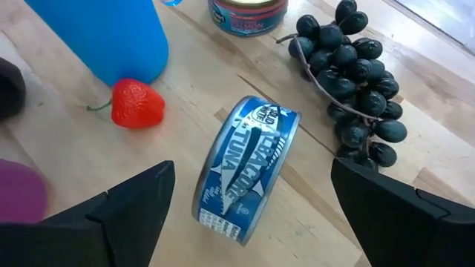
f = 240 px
Which of these two is further from the camera: the blue-labelled tuna can at (245, 178), the small strawberry at (137, 104)?
The small strawberry
the blue-labelled tuna can at (245, 178) how wide
A rough figure will do.
3 centimeters
Need the blue-labelled tuna can at (245, 178)'s length. A rough figure will do.
7 centimeters
How long would a straight line from the blue-labelled tuna can at (245, 178) to the small strawberry at (137, 104) be? A rough figure will do.
11 centimeters
